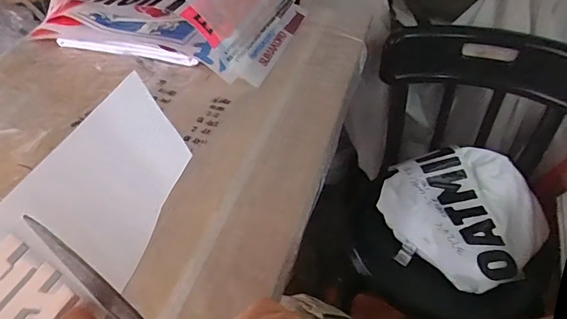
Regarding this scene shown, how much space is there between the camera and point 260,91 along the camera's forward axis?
623mm

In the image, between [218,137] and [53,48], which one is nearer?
[218,137]

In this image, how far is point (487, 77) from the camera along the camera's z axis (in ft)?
2.912

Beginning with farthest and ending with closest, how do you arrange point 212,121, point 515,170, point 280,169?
point 515,170
point 212,121
point 280,169

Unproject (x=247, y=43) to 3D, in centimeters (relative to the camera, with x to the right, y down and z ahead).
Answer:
(-5.4, -17.8, 66.4)

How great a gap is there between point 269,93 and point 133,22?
0.808 ft

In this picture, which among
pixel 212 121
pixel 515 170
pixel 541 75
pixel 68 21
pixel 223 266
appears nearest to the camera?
pixel 223 266

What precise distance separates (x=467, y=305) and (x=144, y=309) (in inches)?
24.73

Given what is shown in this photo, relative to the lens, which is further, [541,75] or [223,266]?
[541,75]

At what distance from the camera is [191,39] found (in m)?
0.627

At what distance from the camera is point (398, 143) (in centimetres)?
103.0

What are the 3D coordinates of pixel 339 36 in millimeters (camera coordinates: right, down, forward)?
(95, -209, 742)

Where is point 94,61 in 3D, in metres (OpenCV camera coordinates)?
(-0.297, -0.154, 0.686)

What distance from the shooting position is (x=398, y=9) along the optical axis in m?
0.942

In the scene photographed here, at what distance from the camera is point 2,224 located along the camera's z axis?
13.2cm

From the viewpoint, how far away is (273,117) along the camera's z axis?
1.908ft

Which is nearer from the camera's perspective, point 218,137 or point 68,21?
point 218,137

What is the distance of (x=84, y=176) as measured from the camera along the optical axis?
16.6cm

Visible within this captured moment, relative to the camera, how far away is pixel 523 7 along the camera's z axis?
0.864m

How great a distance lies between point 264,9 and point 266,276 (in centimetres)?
47.7

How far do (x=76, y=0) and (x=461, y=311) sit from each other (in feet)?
2.751

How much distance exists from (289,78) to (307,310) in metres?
0.358

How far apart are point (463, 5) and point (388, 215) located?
0.488 m
